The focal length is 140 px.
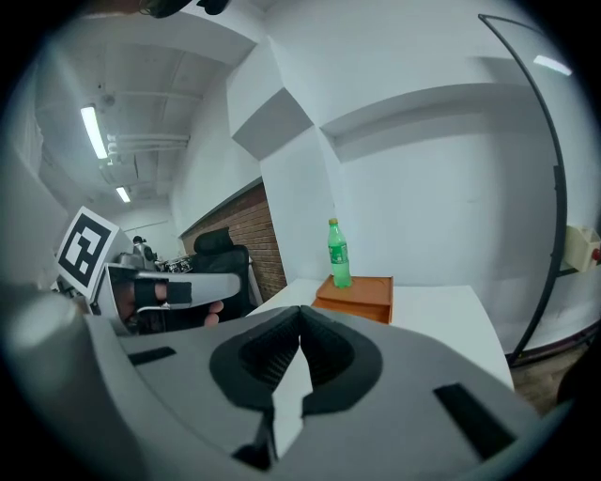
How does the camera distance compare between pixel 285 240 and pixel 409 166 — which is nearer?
pixel 409 166

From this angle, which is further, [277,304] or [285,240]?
[285,240]

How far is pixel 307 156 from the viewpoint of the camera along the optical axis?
580mm

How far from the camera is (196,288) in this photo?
11.0 centimetres

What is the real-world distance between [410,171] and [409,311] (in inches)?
21.97

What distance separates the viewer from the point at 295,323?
0.095m

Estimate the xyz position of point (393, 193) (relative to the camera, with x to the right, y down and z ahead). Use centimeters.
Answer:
(43.0, -20.6, 56.1)

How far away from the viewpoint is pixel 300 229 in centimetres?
70.9

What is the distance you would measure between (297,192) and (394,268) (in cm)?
62.6

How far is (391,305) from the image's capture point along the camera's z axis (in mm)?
324

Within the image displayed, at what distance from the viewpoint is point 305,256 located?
732 mm

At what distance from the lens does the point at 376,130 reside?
0.520 m

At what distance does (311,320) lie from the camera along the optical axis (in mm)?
87

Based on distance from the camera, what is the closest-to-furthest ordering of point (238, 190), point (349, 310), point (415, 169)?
point (349, 310) → point (415, 169) → point (238, 190)

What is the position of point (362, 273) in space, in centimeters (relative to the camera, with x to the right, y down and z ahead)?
(35.4, 20.4, 75.5)

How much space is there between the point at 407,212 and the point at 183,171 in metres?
3.290

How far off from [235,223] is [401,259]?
1.532 meters

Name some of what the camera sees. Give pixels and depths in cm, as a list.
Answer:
- bottle [338, 255]: 44.1 cm
